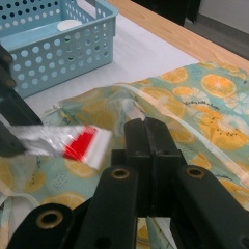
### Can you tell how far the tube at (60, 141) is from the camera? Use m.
0.161 m.

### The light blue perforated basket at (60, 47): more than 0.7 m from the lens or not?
No.

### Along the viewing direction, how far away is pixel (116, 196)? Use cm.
6.1 cm.

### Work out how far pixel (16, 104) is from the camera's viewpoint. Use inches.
6.9 in.

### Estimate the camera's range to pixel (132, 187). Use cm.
6.4 cm.

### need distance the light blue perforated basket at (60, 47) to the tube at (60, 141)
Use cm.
19.2 cm.

